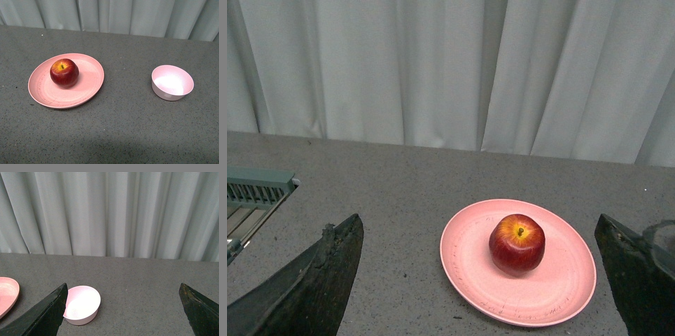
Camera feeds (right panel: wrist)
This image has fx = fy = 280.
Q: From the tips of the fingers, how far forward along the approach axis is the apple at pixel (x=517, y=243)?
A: 19.5 centimetres
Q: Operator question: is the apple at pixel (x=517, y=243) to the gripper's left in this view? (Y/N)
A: N
